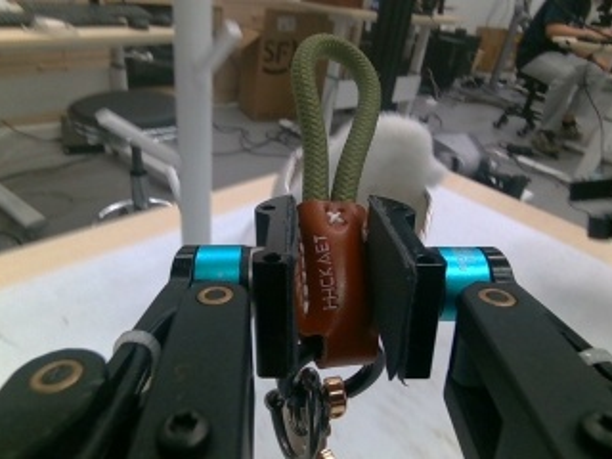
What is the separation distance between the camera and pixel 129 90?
3.877ft

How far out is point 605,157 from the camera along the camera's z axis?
271.3 cm

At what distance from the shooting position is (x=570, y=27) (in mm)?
2692

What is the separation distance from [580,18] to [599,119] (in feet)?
2.31

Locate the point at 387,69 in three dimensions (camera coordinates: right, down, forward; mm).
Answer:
(264, -522, 1361)

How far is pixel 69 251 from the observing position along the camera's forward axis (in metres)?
0.37

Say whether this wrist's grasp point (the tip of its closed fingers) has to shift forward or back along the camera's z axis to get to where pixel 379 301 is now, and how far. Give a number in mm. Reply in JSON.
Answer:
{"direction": "back", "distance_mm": 18}

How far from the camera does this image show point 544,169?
9.106ft

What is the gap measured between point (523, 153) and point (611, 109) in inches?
21.67

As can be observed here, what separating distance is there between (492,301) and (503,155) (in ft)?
10.41

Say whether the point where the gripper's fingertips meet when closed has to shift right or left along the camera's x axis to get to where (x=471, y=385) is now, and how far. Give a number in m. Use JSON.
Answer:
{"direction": "right", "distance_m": 0.025}

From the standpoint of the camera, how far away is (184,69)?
0.23 m

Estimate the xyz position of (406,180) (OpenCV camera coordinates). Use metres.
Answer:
(0.078, -0.038, 0.327)

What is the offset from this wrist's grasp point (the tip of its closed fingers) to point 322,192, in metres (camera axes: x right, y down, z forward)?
(-0.002, -0.019, 0.013)

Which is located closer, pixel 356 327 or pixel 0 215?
pixel 356 327

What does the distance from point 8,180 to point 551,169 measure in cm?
308.1

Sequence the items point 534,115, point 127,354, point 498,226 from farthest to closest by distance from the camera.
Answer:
1. point 534,115
2. point 498,226
3. point 127,354

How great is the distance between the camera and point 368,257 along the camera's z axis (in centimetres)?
10.9

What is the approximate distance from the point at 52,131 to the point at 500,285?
8.328ft

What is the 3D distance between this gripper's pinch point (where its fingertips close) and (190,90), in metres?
0.16

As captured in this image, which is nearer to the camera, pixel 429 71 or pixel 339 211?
pixel 339 211

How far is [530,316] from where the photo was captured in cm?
6.9

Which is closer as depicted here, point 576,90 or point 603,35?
point 603,35

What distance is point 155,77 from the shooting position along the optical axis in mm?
2418

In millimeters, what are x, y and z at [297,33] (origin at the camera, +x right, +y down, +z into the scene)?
(-55, -1216, 2567)

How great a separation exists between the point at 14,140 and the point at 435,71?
131.90 inches

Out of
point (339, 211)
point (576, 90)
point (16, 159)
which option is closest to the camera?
point (339, 211)
